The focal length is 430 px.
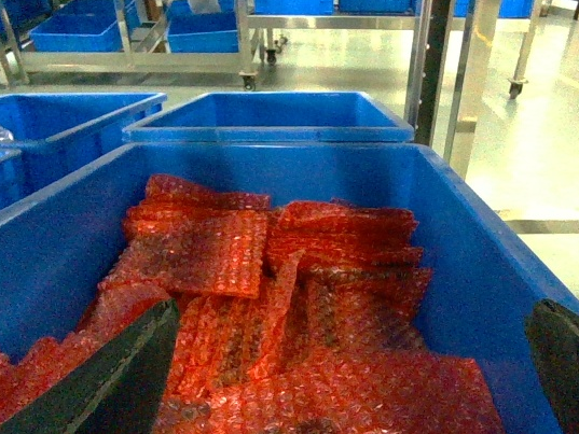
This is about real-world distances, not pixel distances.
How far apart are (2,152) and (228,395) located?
420 millimetres

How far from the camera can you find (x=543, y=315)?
93 mm

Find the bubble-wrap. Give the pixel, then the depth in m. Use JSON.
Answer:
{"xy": [281, 315], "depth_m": 0.319}

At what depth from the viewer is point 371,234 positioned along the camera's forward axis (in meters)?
0.43

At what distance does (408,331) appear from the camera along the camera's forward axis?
386 millimetres

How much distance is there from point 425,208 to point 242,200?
0.642ft

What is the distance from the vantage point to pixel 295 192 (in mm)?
520

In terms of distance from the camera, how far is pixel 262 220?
1.441 ft

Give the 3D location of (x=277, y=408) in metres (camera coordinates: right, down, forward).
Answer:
(-0.006, 0.105, 0.238)

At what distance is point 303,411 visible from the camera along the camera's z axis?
23.3 cm

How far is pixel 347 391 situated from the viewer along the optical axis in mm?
238

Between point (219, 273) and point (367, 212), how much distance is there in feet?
0.53

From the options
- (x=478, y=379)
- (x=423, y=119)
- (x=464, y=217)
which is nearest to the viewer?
(x=478, y=379)

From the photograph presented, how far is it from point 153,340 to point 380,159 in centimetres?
44.3

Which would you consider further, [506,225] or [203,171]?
[203,171]

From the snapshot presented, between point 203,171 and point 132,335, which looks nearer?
point 132,335

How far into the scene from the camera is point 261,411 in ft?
0.78

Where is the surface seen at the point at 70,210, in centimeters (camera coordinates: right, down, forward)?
(-18.4, -0.5, 37.2)
